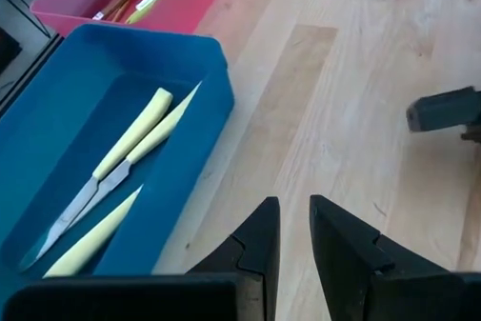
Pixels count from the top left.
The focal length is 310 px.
What's the straight-line gap from fingertip to the blue tray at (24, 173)?
[A] 6.8 cm [B] 3.1 cm [C] 32.4 cm [D] 14.9 cm
[C]
What's the straight-line gap from fingertip to the cream-handled knife at (74, 258)?
[A] 11.4 cm [B] 5.6 cm [C] 22.9 cm
[C]
